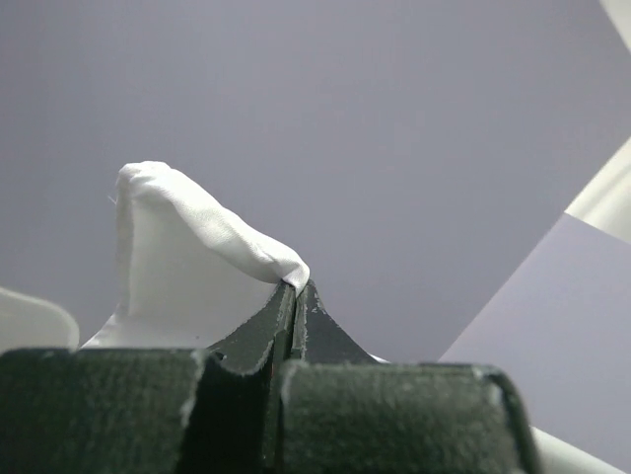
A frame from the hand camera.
* **lens-to-surface at [20, 243] distance:** 0.688 m
* **est. distance the surface at [385, 27] to the surface at [20, 243]:** 0.768 m
* **range to the surface at [333, 202]:** 0.825 m
* **dist the surface at [208, 32] to the surface at [333, 202]:** 0.392 m
